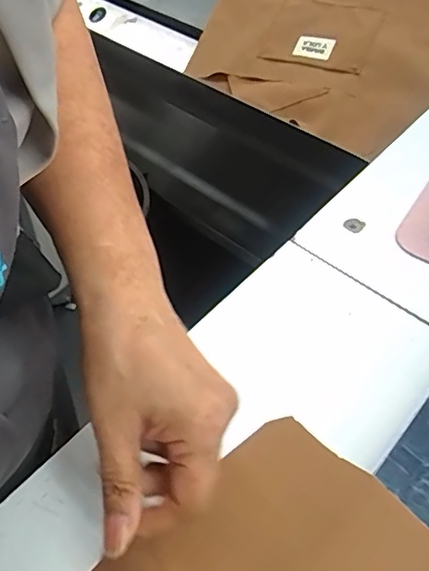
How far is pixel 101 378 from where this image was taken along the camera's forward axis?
0.878ft

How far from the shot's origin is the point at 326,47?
0.807m

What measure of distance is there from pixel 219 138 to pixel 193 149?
0.123 m

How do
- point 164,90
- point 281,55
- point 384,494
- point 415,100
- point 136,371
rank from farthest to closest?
point 164,90 → point 281,55 → point 415,100 → point 384,494 → point 136,371

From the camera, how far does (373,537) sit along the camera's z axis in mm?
298

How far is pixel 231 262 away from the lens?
1.252 metres

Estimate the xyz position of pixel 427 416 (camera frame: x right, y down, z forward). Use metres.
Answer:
(0.127, 0.077, 0.342)

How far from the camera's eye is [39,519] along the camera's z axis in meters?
0.321

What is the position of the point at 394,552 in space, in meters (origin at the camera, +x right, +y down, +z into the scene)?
(0.089, 0.132, 0.294)

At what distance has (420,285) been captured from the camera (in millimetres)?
428

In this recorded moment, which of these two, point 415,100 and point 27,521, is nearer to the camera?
point 27,521

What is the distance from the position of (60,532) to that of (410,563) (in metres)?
0.187

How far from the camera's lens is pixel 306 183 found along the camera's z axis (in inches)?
55.54

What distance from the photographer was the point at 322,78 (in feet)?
2.614

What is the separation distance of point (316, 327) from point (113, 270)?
20.1 cm

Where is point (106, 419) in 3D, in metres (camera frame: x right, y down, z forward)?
(-0.054, 0.065, 0.269)

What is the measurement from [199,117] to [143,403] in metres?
1.392

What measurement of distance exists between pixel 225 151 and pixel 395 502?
1.369 metres

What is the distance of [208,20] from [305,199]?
625mm

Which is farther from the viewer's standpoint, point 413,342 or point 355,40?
point 355,40

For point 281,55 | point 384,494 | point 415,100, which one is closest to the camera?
point 384,494

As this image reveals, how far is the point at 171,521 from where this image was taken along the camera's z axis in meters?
0.280

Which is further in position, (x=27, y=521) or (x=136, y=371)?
(x=27, y=521)
